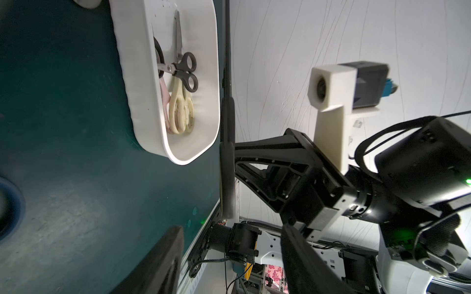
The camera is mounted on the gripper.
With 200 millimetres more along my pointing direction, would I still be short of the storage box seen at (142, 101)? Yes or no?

no

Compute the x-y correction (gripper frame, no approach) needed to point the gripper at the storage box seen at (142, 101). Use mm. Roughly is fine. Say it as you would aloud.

one hundred five millimetres left; forty-two millimetres up

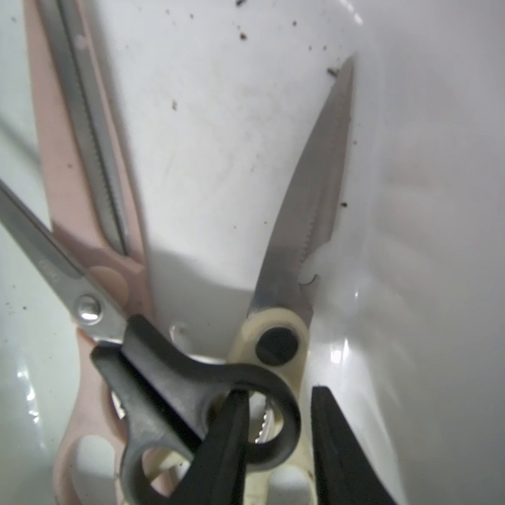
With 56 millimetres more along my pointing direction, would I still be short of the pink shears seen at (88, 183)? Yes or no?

no

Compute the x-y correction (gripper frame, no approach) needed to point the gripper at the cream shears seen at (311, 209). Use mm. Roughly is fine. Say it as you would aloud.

eight millimetres right; fifty-eight millimetres up

